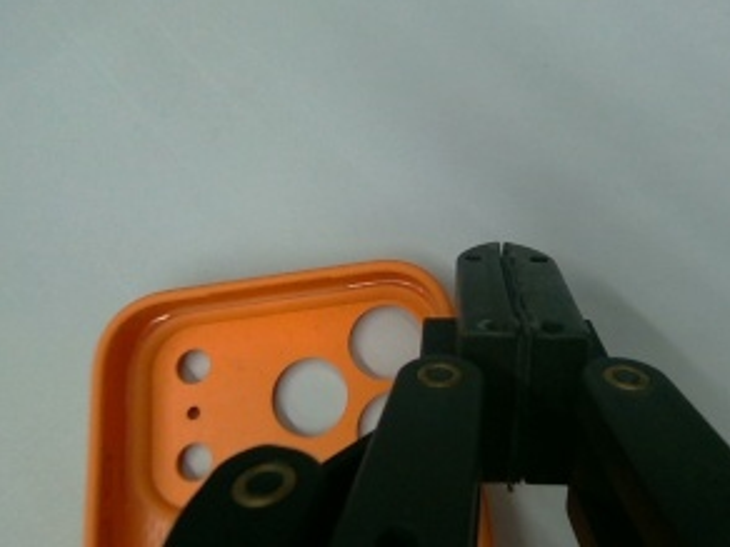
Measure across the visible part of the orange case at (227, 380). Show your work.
Physical size ≈ 8.3 cm
Endpoints: (88, 453), (430, 275)
Size in the image = sqrt((430 - 88)^2 + (453 - 275)^2) = 386 px
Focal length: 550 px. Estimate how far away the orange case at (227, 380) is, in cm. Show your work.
Distance = focal length * physical size / size in the image = 550 * 8.3 / 386 = 11.8 cm
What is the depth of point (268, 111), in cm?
14.9
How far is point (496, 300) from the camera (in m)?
0.08
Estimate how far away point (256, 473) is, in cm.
5.6
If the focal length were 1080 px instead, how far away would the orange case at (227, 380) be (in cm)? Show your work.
Distance = focal length * physical size / size in the image = 1080 * 8.3 / 386 = 23.2 cm
